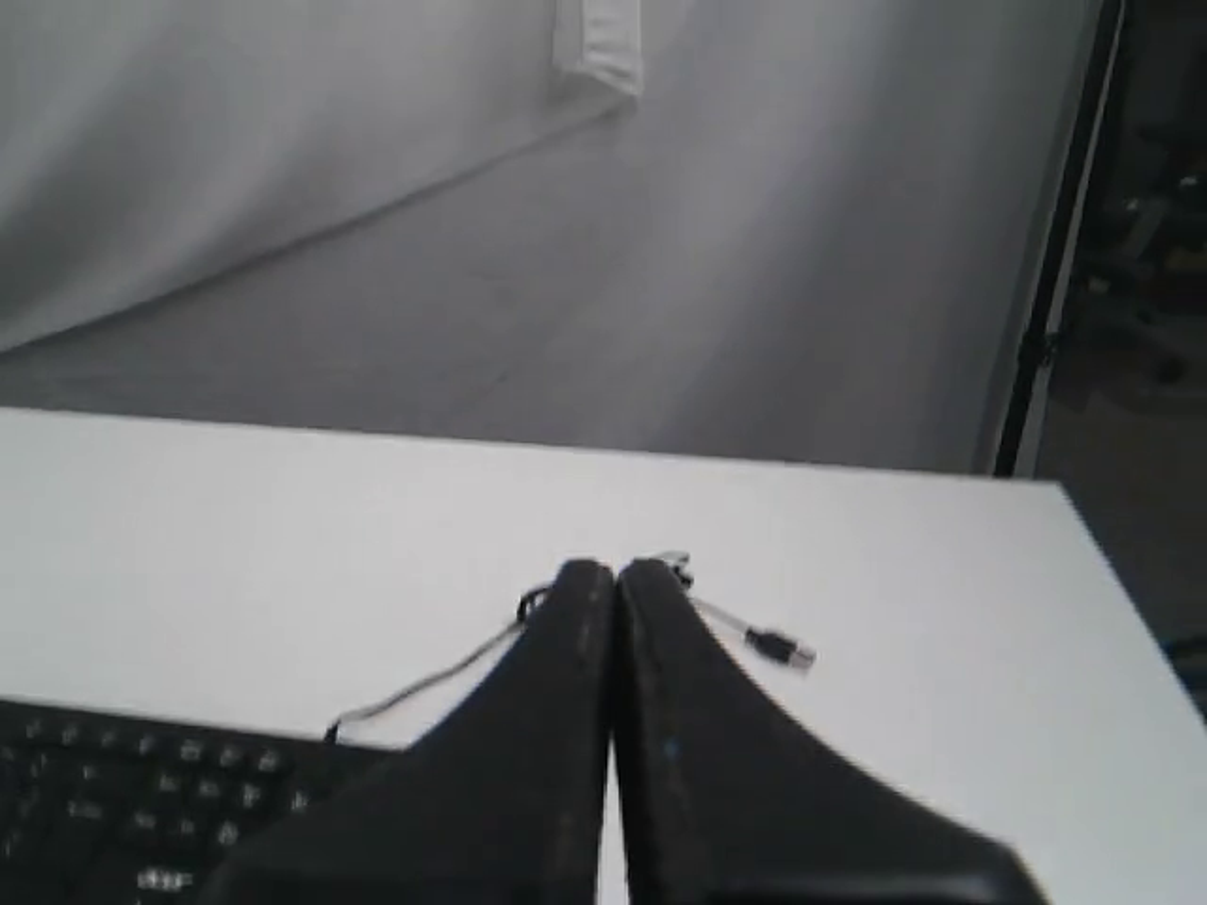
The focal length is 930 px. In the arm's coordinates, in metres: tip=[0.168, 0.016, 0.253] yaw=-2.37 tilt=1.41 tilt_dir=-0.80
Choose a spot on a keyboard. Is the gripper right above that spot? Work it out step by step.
Keyboard: pixel (123, 809)
Going straight down, the gripper lands: below the picture
Error right in the picture ~ -0.207 m
Error up in the picture ~ 0.190 m
Picture right, in the arm's axes = (cos(yaw), sin(yaw)) = (cos(-2.37), sin(-2.37)) = (-0.717, -0.697)
Picture up, in the arm's axes = (-sin(yaw), cos(yaw)) = (0.697, -0.717)
Move = error right * picture right + error up * picture up = -0.207 * (-0.717, -0.697) + 0.190 * (0.697, -0.717) = (0.281, 0.008) m
Goal = tip + move = (0.168, 0.016) + (0.281, 0.008) = (0.449, 0.024) m
Distance to move = sqrt(0.281**2 + 0.008**2) = 0.281 m
Lined up (within 0.02 m)? 0.281 >= 0.02, so no
